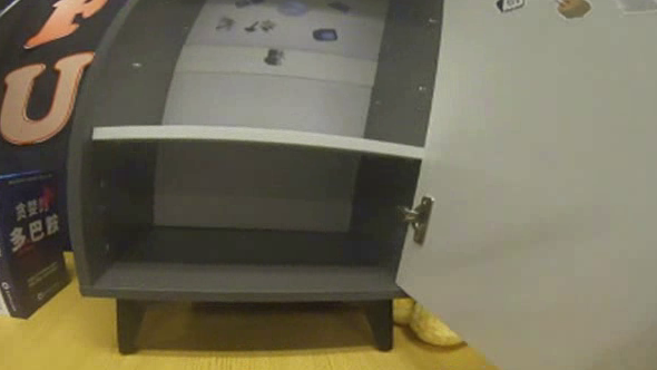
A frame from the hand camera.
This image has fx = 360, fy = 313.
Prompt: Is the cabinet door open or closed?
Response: The cabinet door is open.

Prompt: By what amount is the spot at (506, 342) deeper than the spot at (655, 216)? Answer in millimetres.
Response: 107

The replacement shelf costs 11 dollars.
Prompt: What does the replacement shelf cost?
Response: 11 dollars

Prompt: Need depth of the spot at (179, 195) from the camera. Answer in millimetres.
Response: 713

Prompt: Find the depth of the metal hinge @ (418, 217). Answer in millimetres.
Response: 466

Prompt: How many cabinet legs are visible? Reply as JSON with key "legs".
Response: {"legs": 2}

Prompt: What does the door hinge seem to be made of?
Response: It seems to be made of metal.

